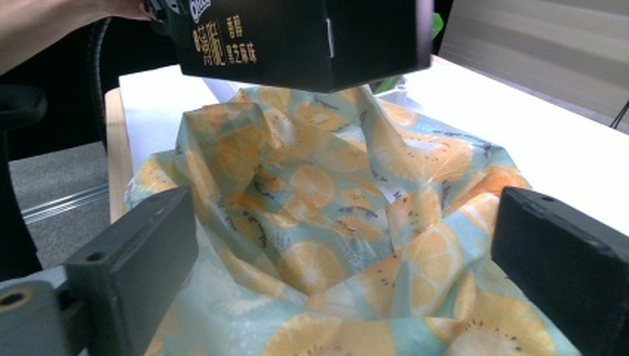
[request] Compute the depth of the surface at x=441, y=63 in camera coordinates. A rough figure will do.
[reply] The camera is 558 mm from the surface at x=441, y=63.
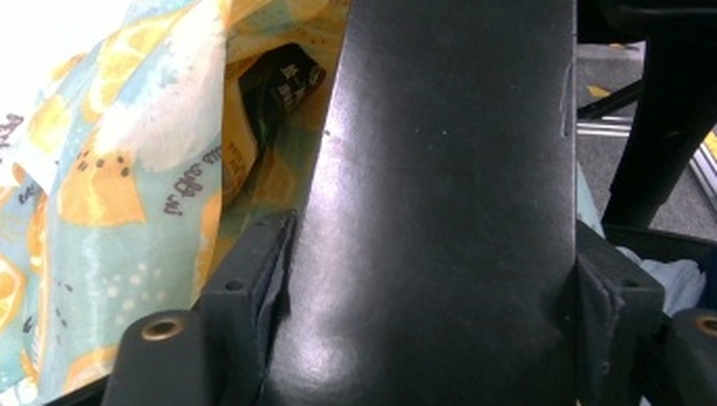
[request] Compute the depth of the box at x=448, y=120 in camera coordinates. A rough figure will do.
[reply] The camera is 98 mm from the box at x=448, y=120.
